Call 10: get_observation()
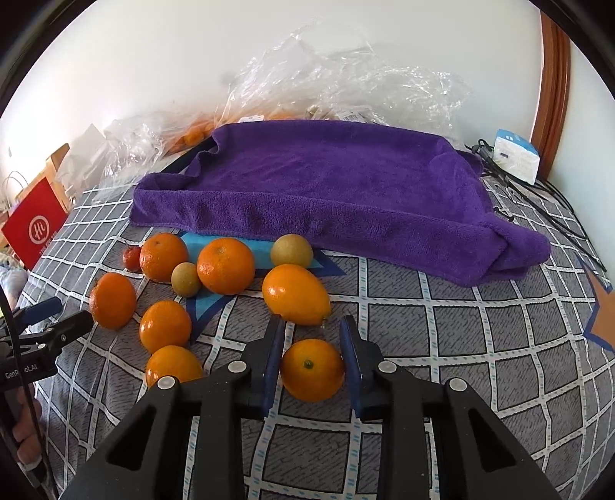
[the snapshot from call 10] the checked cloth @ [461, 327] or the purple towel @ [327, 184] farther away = purple towel
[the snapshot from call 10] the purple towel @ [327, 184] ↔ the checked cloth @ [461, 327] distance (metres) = 0.17
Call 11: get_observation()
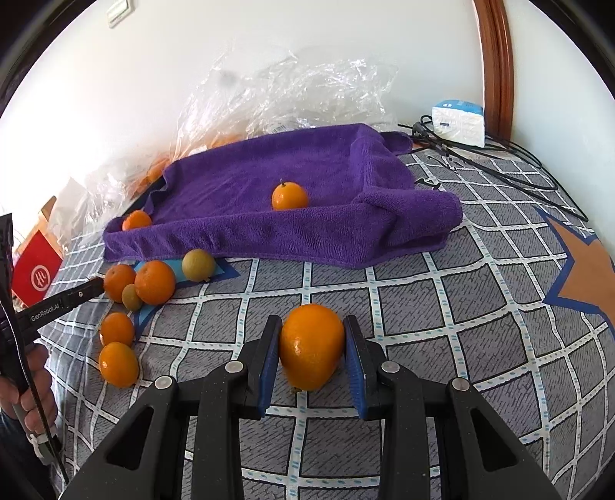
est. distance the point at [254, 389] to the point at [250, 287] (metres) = 0.10
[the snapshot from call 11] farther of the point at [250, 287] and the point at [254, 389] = point at [250, 287]
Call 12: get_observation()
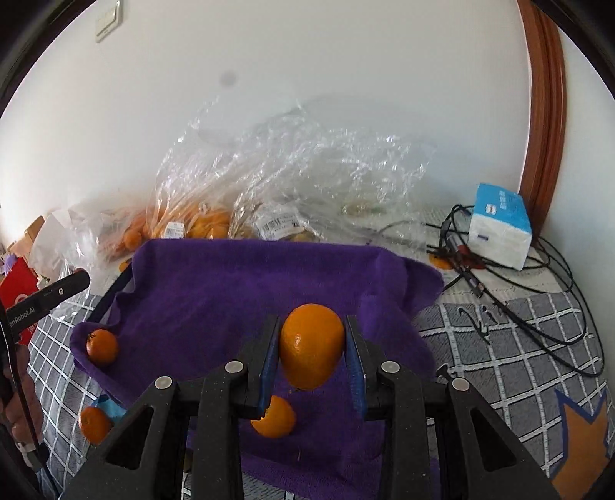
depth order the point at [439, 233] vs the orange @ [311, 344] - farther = point at [439, 233]
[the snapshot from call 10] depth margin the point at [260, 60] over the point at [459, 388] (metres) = 0.23
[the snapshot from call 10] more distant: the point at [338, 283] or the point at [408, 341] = point at [338, 283]
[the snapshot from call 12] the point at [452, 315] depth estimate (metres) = 0.19
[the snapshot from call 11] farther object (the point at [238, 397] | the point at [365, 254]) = point at [365, 254]
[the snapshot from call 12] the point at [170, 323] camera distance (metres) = 0.22
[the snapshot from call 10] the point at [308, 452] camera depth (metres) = 0.08
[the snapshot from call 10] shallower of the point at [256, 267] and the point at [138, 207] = point at [256, 267]
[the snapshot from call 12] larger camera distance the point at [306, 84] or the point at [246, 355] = point at [306, 84]
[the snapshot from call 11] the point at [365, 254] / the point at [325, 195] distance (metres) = 0.10
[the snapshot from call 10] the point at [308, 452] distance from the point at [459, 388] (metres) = 0.07
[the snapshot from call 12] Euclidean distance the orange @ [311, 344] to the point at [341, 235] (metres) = 0.19
